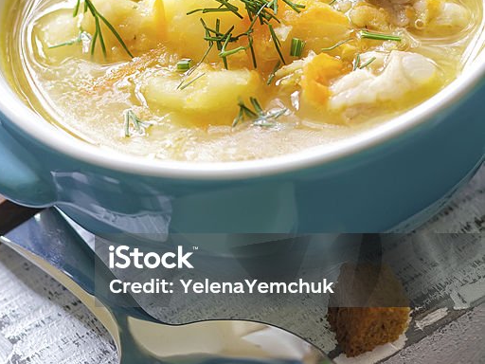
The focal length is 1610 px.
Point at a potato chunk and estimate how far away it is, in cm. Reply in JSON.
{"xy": [202, 93], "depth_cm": 30.2}
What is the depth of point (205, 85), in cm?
30.3
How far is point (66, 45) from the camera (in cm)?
32.5
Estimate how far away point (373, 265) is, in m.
0.32
